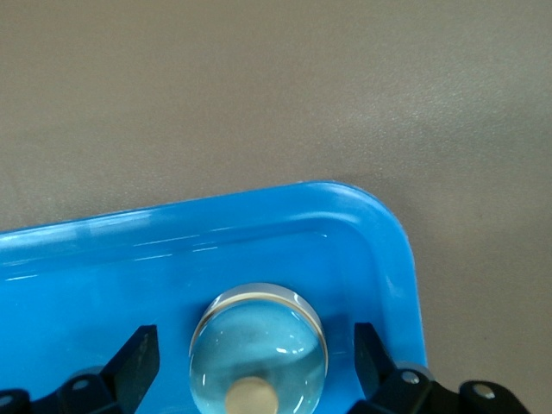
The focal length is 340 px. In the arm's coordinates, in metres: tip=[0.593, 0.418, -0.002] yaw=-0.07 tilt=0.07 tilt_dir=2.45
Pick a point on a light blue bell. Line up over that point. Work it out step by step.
Light blue bell: pixel (259, 350)
Where the gripper would land: (255, 329)
Error right in the picture: about 0.005 m
Error up in the picture: about 0.007 m (measured parallel to the ground, though from here the point appears below the landing spot)
Picture right, in the arm's axes = (cos(yaw), sin(yaw)) = (cos(-0.07), sin(-0.07)) = (0.998, -0.070)
Picture up, in the arm's axes = (-sin(yaw), cos(yaw)) = (0.070, 0.998)
Move = error right * picture right + error up * picture up = 0.005 * (0.998, -0.070) + 0.007 * (0.070, 0.998) = (0.005, 0.007) m
Target = tip + move = (0.593, 0.418) + (0.005, 0.007) = (0.598, 0.425) m
Length of the move = sqrt(0.005^2 + 0.007^2) = 0.009 m
Lined up before moving (within 0.02 m)? 0.009 < 0.02, so yes
